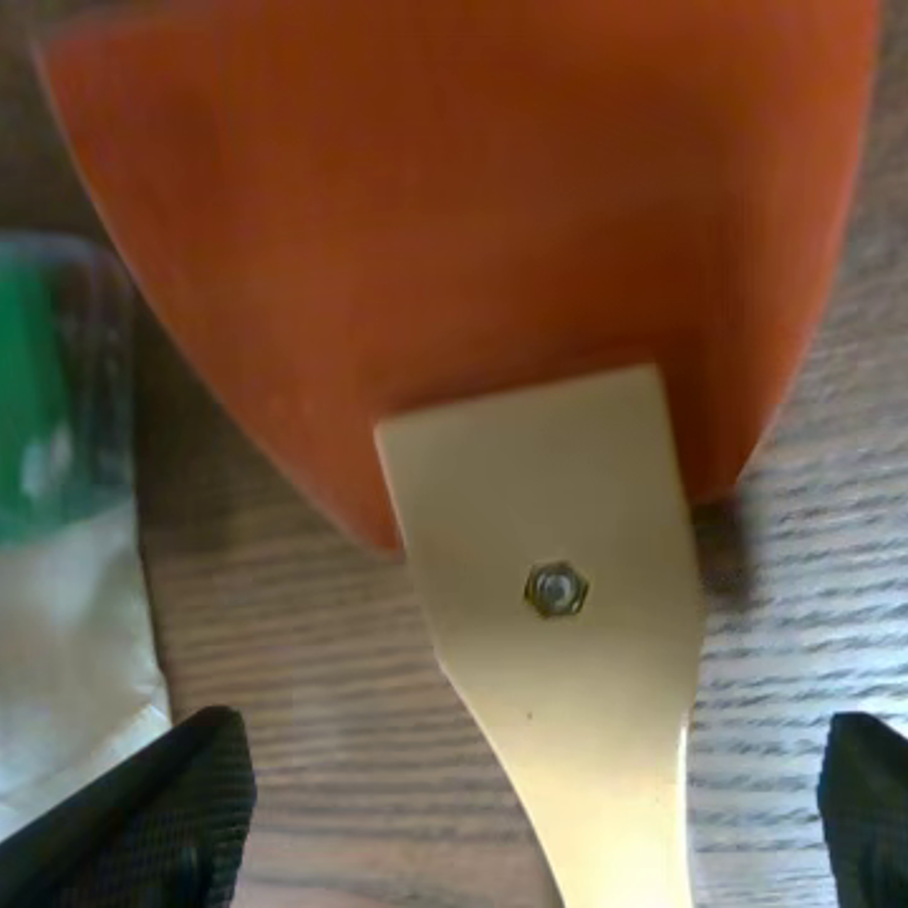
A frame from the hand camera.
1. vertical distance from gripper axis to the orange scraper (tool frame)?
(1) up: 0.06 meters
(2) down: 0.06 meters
(1)
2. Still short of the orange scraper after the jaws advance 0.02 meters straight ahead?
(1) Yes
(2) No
(1)
